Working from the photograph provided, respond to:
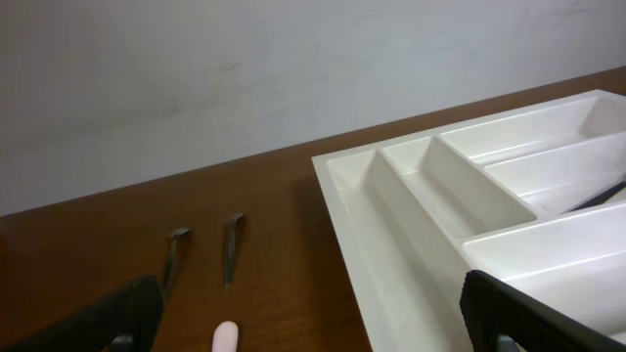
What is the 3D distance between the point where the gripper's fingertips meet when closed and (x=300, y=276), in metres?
0.245

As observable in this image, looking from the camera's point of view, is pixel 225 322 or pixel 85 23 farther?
pixel 85 23

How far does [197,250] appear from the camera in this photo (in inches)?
15.57

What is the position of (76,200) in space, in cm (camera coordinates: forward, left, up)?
(58.9, 44.6, -4.5)

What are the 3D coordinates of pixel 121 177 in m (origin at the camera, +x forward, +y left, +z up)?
(0.597, 0.365, -0.001)

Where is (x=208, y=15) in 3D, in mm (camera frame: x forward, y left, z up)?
(509, 171, 261)

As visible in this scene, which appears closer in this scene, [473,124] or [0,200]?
[473,124]

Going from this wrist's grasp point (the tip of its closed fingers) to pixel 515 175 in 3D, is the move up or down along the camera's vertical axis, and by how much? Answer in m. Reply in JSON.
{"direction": "up", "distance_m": 0.035}

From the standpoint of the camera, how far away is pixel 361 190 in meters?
0.454

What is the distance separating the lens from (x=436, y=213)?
38.1 centimetres

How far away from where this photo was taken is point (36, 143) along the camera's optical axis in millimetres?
542

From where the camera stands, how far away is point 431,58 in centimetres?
60.1

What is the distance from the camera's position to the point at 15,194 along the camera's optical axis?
1.873ft

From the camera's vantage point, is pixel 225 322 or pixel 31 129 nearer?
pixel 225 322

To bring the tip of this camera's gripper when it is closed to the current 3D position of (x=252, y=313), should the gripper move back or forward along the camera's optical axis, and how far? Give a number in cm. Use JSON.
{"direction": "forward", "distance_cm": 20.5}

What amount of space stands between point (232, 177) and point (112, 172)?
0.238m

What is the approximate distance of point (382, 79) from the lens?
60.5cm

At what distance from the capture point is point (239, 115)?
0.589 metres

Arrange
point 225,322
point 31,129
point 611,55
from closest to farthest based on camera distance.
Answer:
1. point 225,322
2. point 31,129
3. point 611,55

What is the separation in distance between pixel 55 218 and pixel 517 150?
75.5cm

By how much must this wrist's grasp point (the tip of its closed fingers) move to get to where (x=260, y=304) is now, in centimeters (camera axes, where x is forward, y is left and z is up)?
(21.2, 5.1, -9.0)

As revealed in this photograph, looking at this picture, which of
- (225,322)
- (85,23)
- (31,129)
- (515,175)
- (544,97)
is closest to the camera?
(225,322)

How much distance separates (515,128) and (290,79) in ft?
1.219

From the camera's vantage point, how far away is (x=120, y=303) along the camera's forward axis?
76mm

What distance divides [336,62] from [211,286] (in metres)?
0.431

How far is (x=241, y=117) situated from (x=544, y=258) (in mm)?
497

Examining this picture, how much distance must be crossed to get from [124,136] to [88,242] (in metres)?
0.201
